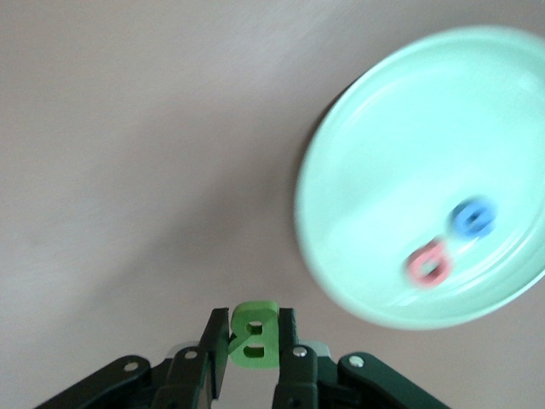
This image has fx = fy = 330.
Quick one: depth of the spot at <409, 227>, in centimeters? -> 24.4 cm.
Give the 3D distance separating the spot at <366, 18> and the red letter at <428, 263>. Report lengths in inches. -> 7.0 in.
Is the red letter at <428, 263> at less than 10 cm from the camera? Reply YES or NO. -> NO.
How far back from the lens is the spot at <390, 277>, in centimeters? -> 25.3 cm.
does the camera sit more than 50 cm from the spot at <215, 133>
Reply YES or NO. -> NO.
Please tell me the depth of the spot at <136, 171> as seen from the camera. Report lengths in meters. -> 0.221 m.
